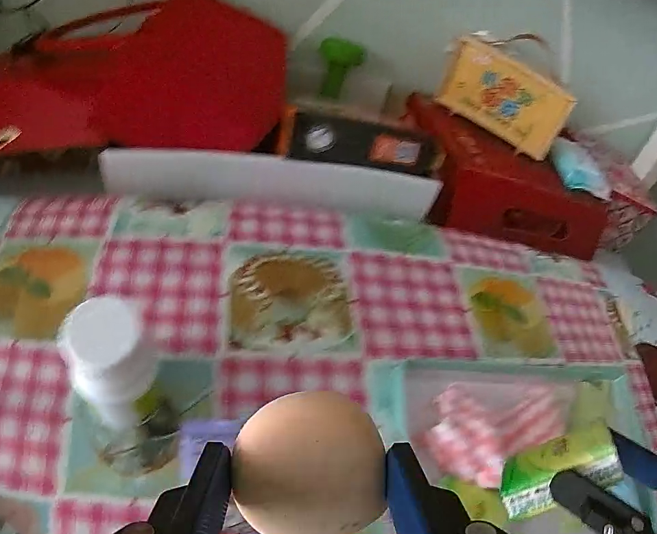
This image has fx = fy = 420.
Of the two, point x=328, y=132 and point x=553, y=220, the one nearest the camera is point x=328, y=132.
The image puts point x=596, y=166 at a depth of 64.2 centimetres.
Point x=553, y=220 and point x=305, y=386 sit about 51.2 centimetres from each other.
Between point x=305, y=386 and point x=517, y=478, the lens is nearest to point x=517, y=478.
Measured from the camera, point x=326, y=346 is 36.4 centimetres away.
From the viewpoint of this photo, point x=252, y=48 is 52.9 centimetres away.
